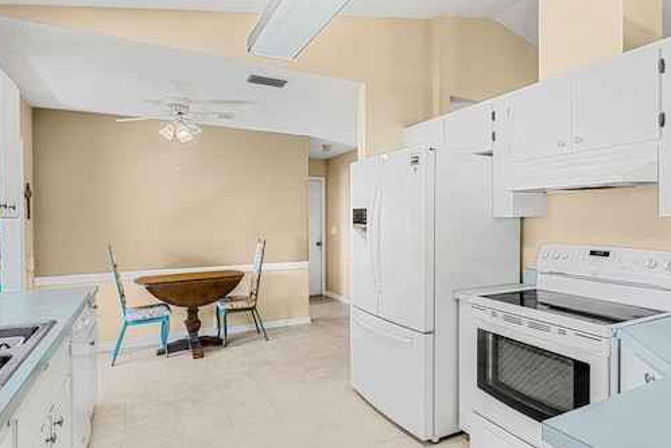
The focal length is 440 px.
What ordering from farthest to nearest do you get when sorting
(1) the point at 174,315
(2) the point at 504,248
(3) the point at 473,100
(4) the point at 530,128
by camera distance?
1. (1) the point at 174,315
2. (3) the point at 473,100
3. (2) the point at 504,248
4. (4) the point at 530,128

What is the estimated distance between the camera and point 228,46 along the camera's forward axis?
303 centimetres

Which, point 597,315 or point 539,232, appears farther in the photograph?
point 539,232

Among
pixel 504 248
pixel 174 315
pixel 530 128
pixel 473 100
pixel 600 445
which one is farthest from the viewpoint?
pixel 174 315

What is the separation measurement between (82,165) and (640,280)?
4971 mm

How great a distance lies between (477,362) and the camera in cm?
247

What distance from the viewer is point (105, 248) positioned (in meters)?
4.80

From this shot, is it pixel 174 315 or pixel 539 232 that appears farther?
pixel 174 315

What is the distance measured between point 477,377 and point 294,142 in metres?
3.96

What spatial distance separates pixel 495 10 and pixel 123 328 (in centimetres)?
441

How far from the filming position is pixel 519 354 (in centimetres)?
221

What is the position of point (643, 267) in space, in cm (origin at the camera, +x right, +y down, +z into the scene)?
(155, 22, 215)

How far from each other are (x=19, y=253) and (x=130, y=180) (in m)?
1.30

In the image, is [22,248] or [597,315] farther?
[22,248]

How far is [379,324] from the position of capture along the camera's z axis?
9.89 feet

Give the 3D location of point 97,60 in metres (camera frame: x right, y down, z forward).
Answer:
(-1.66, -1.15, 3.13)

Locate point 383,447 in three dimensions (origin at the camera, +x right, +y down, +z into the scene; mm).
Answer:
(289, 1330, 2647)

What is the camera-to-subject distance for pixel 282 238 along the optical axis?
5655mm

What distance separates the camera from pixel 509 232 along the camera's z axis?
2908 mm

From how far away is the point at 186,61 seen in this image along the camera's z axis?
3.14m

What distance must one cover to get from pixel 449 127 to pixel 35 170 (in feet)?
13.4

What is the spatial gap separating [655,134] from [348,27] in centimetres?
235

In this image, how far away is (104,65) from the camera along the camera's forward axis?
3226mm
